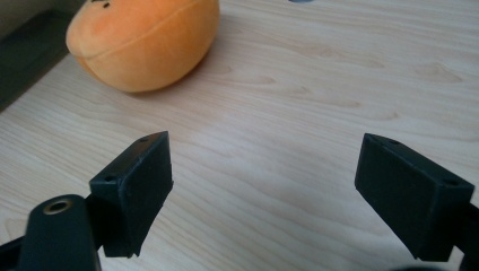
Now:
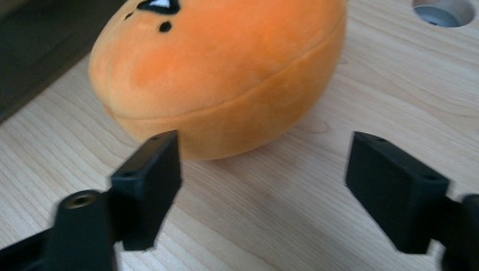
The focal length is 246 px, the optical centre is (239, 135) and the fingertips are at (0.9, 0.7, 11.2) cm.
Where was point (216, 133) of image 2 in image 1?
[141, 55]
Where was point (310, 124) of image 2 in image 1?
[219, 69]
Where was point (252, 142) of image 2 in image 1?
[166, 62]
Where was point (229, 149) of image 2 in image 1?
[154, 67]
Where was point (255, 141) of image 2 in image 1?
[170, 65]
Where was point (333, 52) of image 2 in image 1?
[203, 9]
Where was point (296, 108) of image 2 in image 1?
[184, 38]
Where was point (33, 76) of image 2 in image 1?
[23, 77]
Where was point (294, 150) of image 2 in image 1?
[209, 85]
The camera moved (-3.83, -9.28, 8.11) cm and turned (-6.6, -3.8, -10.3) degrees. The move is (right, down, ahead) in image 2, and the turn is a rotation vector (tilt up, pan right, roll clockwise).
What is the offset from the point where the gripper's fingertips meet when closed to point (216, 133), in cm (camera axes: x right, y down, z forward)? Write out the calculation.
Match in image 1: (141, 55)
Lens distortion: small
Corrected for the turn = (141, 55) rotated by (6.6, 3.8, 10.3) degrees = (174, 9)
Shift in y = 9 − 133 = -124 px
Pixels from centre = 9 − 135 = -126 px
Depth = (focal length × move down − pixels from centre × move ahead) / shift = (246 × (-9.28) − (-126) × 8.11) / (-124) = (-2282.88 − (-1021.86)) / (-124) = -1261.02 / (-124) = 10.2 cm
Right of the camera = (x − centre x) × depth / focal length = (216 − 239) × 10.2 / 246 = -1.0 cm
Down from the camera = (y − centre y) × depth / focal length = (133 − 135) × 10.2 / 246 = -0.1 cm
From the fingertips = (right, down, depth) − fingertips = (-1.0, -0.1, 10.2) − (0.9, 0.7, 11.2) = (-1.9, -0.8, -1.0) cm
Between the fingers? yes
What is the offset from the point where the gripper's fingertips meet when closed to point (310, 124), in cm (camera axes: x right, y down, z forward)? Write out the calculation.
Match in image 1: (219, 69)
Lens distortion: small
Corrected for the turn = (219, 69) rotated by (6.6, 3.8, 10.3) degrees = (250, 37)
Shift in y = 37 − 124 = -87 px
Pixels from centre = 37 − 135 = -98 px
Depth = (focal length × move down − pixels from centre × move ahead) / shift = (246 × (-9.28) − (-98) × 8.11) / (-87) = (-2282.88 − (-794.78)) / (-87) = -1488.1 / (-87) = 17.1 cm
Right of the camera = (x − centre x) × depth / focal length = (310 − 239) × 17.1 / 246 = 4.9 cm
Down from the camera = (y − centre y) × depth / focal length = (124 − 135) × 17.1 / 246 = -0.8 cm
From the fingertips = (right, down, depth) − fingertips = (4.9, -0.8, 17.1) − (0.9, 0.7, 11.2) = (4.0, -1.5, 5.9) cm
Between the fingers? no
